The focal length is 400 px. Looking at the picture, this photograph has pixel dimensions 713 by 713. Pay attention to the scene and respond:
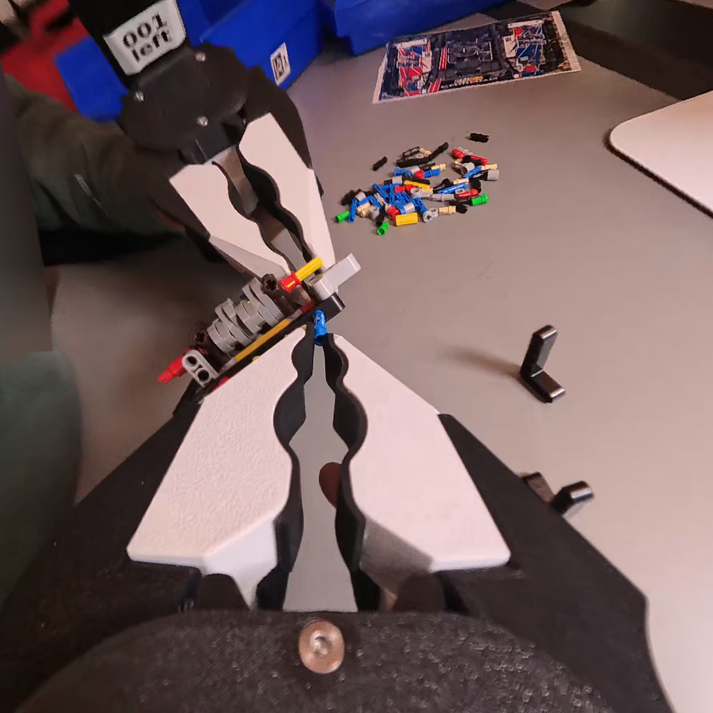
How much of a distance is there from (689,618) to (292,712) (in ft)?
0.604

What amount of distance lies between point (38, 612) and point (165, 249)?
359mm

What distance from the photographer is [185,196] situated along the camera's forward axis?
0.200 m

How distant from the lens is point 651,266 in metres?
0.259

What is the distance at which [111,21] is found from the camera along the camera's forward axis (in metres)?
0.176

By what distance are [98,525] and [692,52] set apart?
0.570 metres

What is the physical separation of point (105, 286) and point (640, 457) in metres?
0.396

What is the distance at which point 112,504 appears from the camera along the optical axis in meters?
0.067

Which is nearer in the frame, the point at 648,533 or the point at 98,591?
the point at 98,591

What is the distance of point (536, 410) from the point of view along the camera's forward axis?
0.214 meters

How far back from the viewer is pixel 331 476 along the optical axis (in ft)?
0.656

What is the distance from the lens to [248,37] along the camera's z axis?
0.420 metres

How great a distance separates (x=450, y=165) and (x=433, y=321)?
0.175 metres

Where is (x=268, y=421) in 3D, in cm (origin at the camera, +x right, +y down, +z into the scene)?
(-2.1, 1.5, 8.9)

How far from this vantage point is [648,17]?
456 mm

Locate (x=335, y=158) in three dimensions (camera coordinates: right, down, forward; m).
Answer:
(-0.024, -0.194, 0.397)

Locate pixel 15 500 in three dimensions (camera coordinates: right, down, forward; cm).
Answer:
(-17.7, 7.5, 18.7)

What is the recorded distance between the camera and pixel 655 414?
20.5cm

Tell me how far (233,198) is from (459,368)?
0.509 ft

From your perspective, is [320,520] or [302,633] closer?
[302,633]
